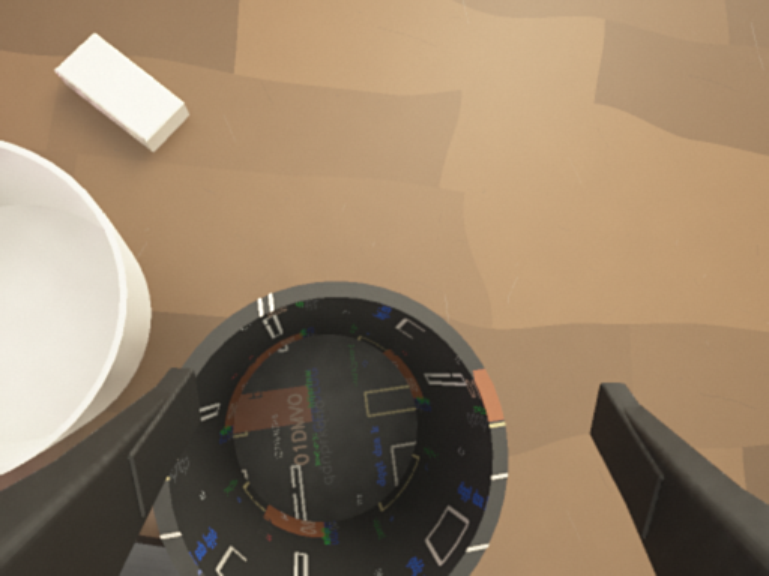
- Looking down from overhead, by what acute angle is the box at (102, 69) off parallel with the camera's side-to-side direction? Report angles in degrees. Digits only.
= 37
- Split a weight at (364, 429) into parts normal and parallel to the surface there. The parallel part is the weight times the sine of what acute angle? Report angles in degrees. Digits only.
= 0
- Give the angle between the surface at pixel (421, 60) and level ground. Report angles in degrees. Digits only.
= 0
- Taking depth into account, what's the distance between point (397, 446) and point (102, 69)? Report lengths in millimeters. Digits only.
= 219
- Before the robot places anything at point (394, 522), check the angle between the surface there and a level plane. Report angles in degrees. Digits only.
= 85
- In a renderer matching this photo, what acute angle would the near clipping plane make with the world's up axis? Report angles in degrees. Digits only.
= 78
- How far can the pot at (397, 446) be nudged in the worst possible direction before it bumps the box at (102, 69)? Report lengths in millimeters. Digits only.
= 105
